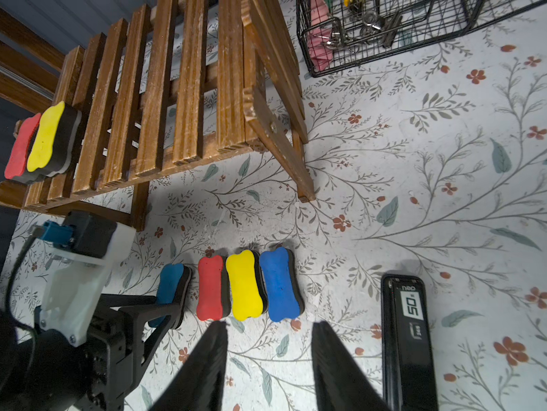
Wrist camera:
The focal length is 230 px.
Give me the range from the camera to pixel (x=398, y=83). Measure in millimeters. Depth: 288 mm.
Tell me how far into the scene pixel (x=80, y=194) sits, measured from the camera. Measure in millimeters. It's about 226 mm away.
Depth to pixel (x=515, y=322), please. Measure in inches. 7.8 in or so.
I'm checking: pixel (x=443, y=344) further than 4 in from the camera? yes
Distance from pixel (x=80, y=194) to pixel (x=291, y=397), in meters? ~0.286 m
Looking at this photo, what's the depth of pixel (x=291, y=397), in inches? It's about 9.4 in away.
